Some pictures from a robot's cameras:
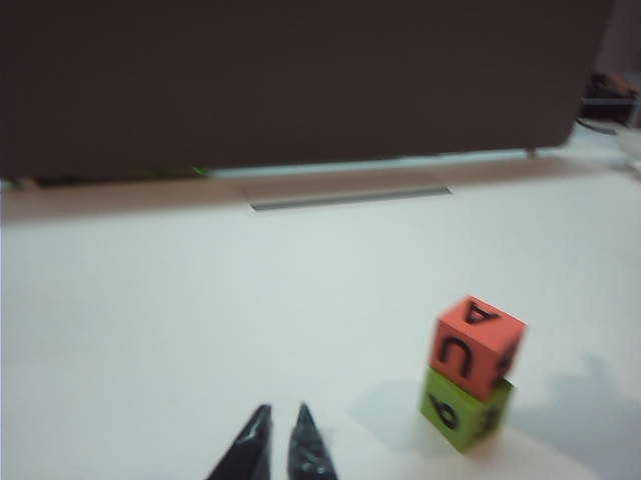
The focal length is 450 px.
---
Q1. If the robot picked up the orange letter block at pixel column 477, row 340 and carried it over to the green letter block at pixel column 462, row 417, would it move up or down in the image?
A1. Down.

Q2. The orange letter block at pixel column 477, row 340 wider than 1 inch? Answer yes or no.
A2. Yes.

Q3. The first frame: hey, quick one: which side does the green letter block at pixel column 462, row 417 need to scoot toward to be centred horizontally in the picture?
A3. Left.

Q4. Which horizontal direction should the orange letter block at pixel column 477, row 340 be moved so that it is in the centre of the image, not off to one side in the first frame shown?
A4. Left.

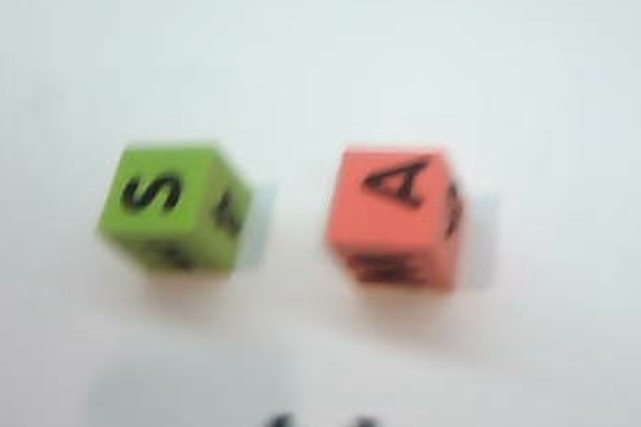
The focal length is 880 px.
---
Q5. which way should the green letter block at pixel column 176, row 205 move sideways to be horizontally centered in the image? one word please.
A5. Right.

